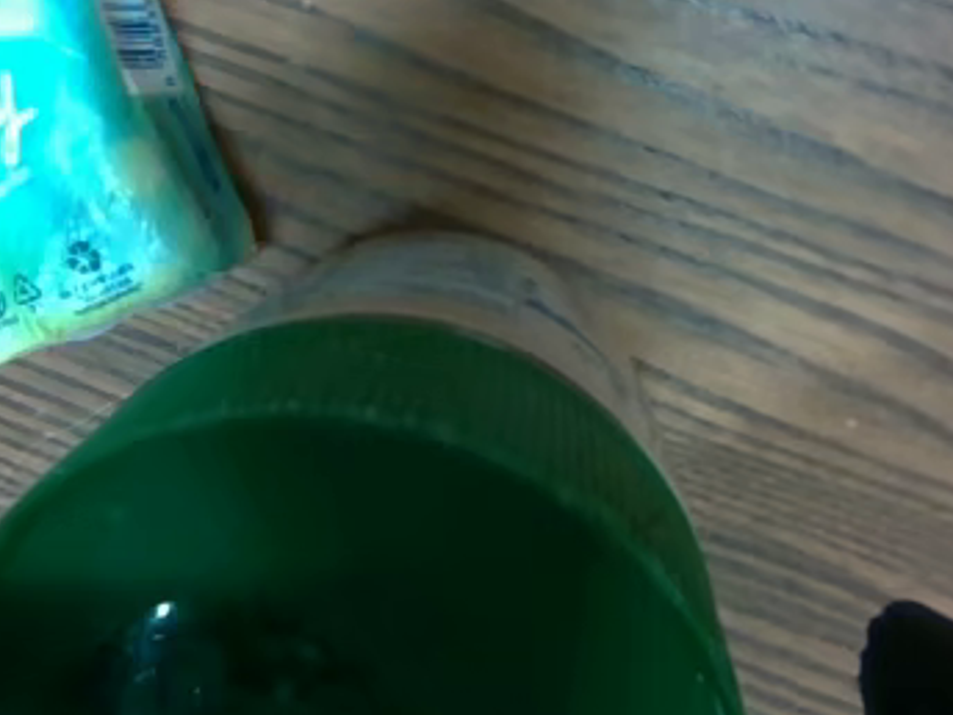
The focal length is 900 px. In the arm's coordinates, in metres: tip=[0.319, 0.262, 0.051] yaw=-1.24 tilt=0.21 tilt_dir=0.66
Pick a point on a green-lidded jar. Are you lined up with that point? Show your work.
Green-lidded jar: at (336, 599)
Going straight down, the gripper lands at: (459, 444)
Error right in the picture ~ -0.005 m
Error up in the picture ~ 0.021 m (measured in the arm's xy plane; from this camera angle, the point appears below the landing spot)
Picture right, in the arm's axes = (cos(yaw), sin(yaw)) = (cos(-1.24), sin(-1.24)) = (0.325, -0.946)
Picture up, in the arm's axes = (-sin(yaw), cos(yaw)) = (0.946, 0.325)
Move = error right * picture right + error up * picture up = -0.005 * (0.325, -0.946) + 0.021 * (0.946, 0.325) = (0.018, 0.012) m
New position = tip + move = (0.319, 0.262) + (0.018, 0.012) = (0.337, 0.274) m
Length of the move = sqrt(0.018**2 + 0.012**2) = 0.022 m
Lined up (within 0.02 m)? 0.022 >= 0.02, so no
